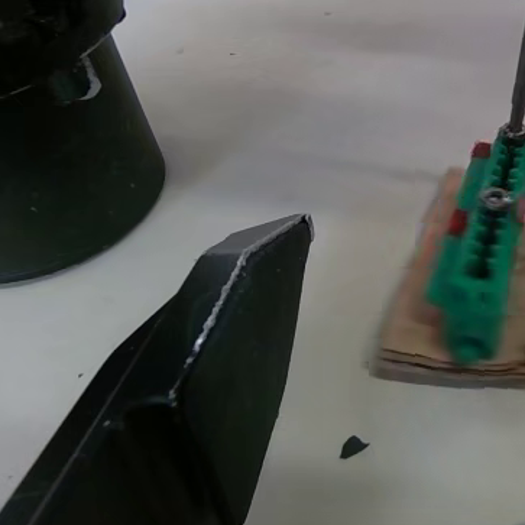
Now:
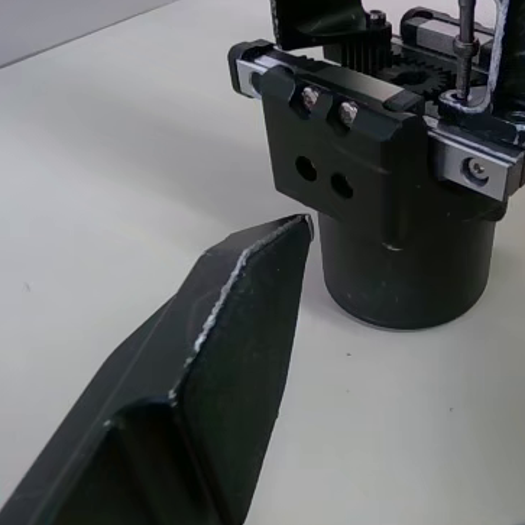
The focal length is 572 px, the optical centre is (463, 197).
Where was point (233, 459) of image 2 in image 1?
on the gripper
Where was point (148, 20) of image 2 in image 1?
out of view
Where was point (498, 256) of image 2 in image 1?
[185, 156]
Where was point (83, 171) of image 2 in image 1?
out of view
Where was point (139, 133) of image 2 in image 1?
out of view
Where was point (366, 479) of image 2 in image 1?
out of view
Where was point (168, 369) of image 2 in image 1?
on the gripper
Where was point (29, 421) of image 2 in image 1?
out of view
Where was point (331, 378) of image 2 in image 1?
out of view
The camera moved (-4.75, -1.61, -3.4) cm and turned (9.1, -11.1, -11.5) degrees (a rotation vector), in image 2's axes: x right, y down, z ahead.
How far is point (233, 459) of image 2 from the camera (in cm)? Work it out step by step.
In image 1: it moves with the camera, so can't triangulate
Depth ≈ 6.7 cm
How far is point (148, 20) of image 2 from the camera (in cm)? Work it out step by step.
In image 1: out of view, so can't triangulate
Depth ≈ 30.8 cm
